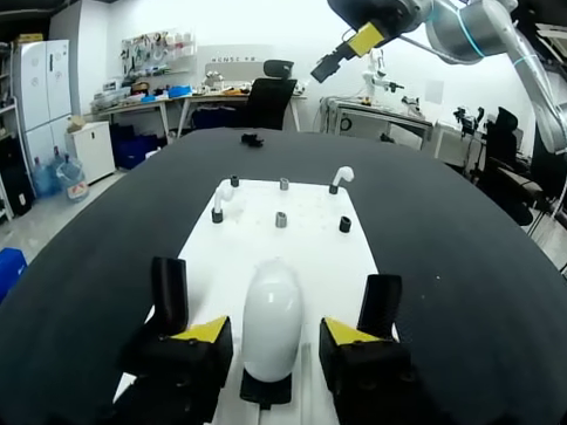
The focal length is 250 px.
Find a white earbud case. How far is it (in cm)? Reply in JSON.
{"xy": [273, 319], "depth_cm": 8.6}
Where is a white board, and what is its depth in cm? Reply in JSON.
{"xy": [309, 248], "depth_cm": 20.5}
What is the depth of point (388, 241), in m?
0.232
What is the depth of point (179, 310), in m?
0.123
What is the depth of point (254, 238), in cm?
21.3
